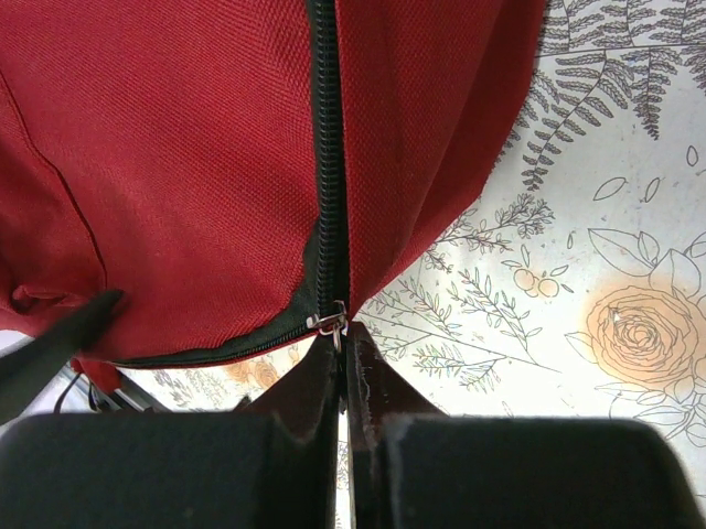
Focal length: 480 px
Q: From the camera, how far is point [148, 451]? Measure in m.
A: 0.032 m
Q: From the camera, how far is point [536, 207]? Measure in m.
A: 0.192 m
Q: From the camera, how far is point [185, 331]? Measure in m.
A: 0.191 m
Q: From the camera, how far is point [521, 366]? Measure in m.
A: 0.217 m
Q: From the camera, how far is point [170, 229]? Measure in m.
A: 0.192 m
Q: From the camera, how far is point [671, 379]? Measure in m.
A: 0.178 m
